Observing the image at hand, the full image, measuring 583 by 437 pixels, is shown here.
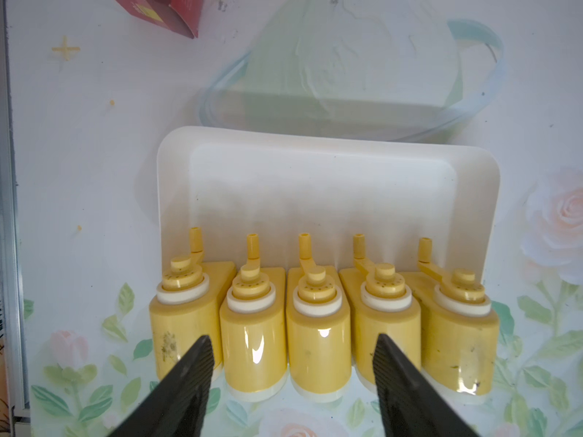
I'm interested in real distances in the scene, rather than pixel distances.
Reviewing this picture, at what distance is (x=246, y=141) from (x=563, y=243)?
1.075 feet

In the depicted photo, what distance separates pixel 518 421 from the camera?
11.04 inches

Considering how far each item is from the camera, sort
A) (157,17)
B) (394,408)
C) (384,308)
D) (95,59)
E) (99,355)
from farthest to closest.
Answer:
(99,355) > (95,59) > (157,17) > (384,308) > (394,408)

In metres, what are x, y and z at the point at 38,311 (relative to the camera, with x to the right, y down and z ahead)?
(-0.260, 0.089, 0.260)

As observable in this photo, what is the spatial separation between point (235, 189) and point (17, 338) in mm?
285

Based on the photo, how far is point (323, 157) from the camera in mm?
227

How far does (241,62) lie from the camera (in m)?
0.21

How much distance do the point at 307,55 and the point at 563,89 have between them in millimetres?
237

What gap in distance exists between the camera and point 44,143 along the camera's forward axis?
0.23 metres

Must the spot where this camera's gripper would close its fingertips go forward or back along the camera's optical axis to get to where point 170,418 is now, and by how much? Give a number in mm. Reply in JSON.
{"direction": "back", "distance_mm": 30}

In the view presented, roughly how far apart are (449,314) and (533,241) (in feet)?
0.52

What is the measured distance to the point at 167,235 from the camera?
0.21 meters

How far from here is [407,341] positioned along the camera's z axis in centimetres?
16.3

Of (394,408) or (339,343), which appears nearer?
(394,408)

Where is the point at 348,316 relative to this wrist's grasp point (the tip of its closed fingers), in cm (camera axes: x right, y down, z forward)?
(3.7, 1.5, 7.3)

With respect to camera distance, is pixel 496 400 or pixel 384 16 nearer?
pixel 384 16

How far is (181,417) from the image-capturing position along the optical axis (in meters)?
0.07

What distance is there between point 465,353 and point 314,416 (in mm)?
191

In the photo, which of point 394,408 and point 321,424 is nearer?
point 394,408

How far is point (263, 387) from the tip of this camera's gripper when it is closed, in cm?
10.1

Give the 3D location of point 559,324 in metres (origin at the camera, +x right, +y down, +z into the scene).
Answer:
(0.286, 0.105, 0.259)

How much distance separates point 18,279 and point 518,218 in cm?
50.4

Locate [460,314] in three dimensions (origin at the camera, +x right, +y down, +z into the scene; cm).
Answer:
(11.6, 6.2, 16.9)

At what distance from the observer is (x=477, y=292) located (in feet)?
0.55

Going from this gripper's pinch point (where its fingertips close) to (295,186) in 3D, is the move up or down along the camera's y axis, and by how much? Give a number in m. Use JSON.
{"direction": "up", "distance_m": 0.076}

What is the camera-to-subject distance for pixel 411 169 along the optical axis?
0.752 ft

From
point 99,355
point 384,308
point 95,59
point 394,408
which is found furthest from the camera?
point 99,355
